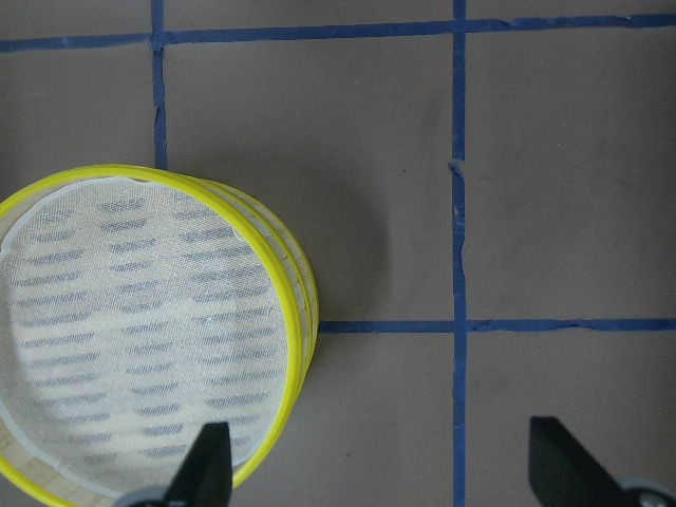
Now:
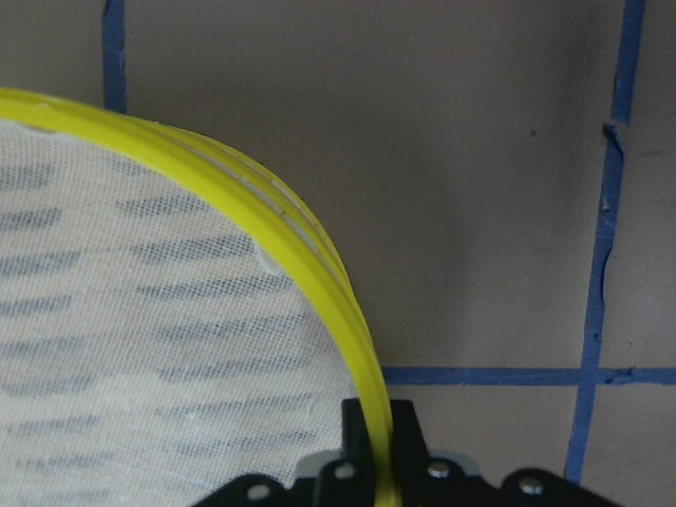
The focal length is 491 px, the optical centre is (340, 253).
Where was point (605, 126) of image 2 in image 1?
[449, 163]
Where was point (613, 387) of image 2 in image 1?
[478, 333]
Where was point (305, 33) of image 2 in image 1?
[264, 124]
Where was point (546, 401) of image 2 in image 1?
[433, 344]
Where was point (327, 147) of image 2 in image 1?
[280, 187]
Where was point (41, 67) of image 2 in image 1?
[121, 152]
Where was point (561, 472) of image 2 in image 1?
[450, 396]
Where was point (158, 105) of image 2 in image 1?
[184, 169]
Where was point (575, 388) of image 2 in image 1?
[452, 334]
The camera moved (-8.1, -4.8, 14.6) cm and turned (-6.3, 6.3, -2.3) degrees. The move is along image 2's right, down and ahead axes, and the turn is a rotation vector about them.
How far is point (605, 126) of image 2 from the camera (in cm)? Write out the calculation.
In image 1: (449, 163)
Lens distortion: small
With the camera's turn undone = (449, 163) rotated by (6.3, -6.3, 2.3) degrees = (400, 111)
Parallax in x = 400 − 605 = -205 px
Pixels from centre = 400 − 340 = 60 px
Depth = (focal length × move right − pixels from centre × move ahead) / parallax = (491 × (-8.1) − 60 × 14.6) / (-205) = (-3977.1 − 876) / (-205) = -4853.1 / (-205) = 23.7 cm
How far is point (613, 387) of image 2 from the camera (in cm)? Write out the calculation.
In image 1: (478, 333)
Lens distortion: small
With the camera's turn undone = (478, 333) rotated by (6.3, -6.3, 2.3) degrees = (418, 281)
Parallax in x = 418 − 613 = -195 px
Pixels from centre = 418 − 340 = 78 px
Depth = (focal length × move right − pixels from centre × move ahead) / parallax = (491 × (-8.1) − 78 × 14.6) / (-195) = (-3977.1 − 1138.8) / (-195) = -5115.9 / (-195) = 26.2 cm
